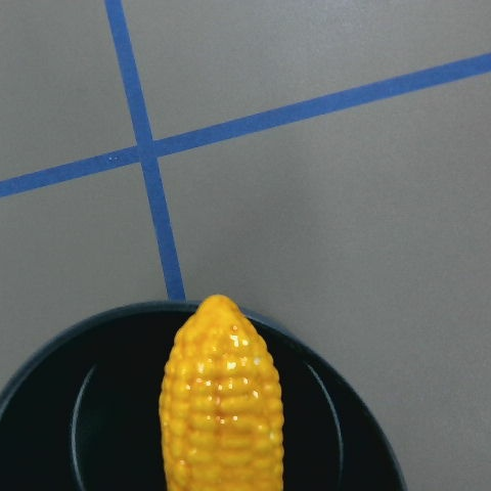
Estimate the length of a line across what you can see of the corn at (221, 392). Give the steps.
Actual span ~ 3.8 cm
Edges: (161, 392), (281, 392)
Span in the image = 281 - 161 = 120 px
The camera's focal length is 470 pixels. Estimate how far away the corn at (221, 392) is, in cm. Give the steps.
Depth = focal length * actual span / span in the image = 470 * 3.8 / 120 = 14.9 cm
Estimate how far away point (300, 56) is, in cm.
26.5
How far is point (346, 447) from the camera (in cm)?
24.4
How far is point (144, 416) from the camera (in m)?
0.27
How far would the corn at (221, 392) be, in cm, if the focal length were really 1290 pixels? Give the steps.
Depth = focal length * actual span / span in the image = 1290 * 3.8 / 120 = 40.9 cm
